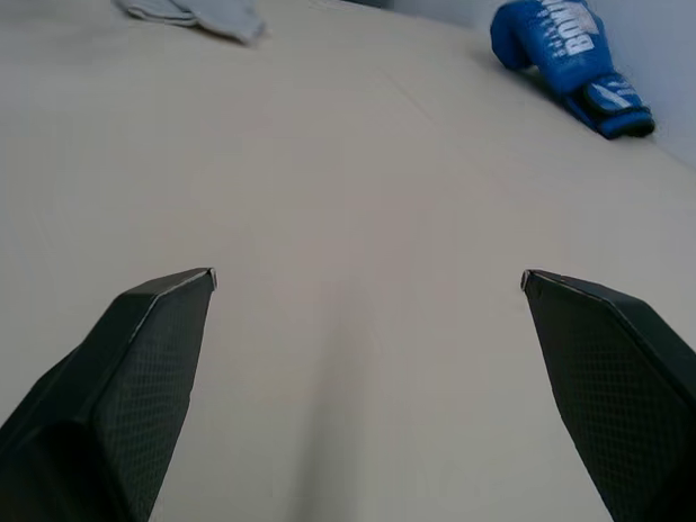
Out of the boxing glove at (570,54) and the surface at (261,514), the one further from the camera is the boxing glove at (570,54).
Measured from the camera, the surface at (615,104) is 0.57 m away.
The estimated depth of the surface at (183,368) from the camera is 0.08 m.
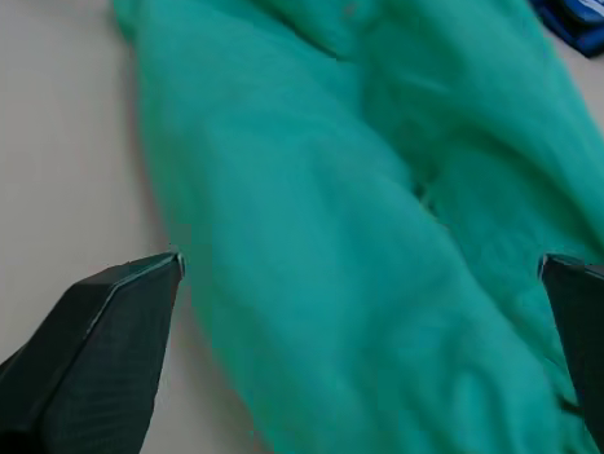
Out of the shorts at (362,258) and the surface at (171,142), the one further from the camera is the surface at (171,142).
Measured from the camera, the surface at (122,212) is 0.19 m away.
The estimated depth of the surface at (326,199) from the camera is 0.17 m.
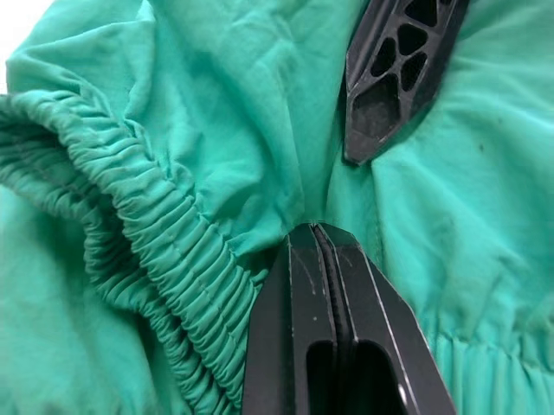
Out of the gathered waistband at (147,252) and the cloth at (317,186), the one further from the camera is the cloth.
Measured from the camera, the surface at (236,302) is 0.08 m away.
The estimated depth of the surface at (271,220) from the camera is 0.09 m.
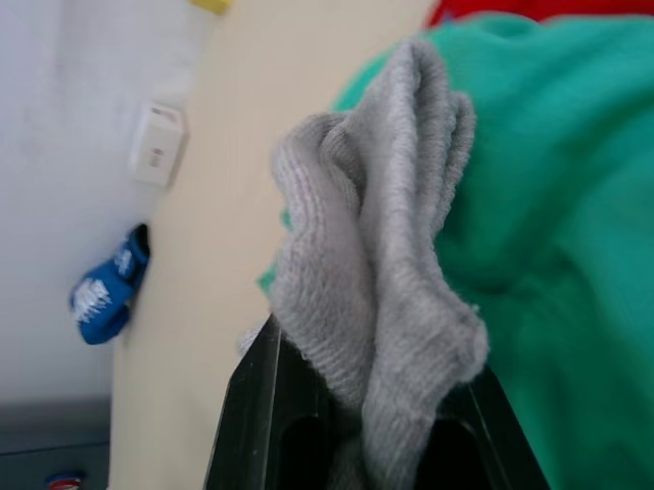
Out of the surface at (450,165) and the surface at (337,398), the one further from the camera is the surface at (450,165).
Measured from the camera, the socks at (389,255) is 0.06 m away.
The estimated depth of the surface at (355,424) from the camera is 0.06 m.
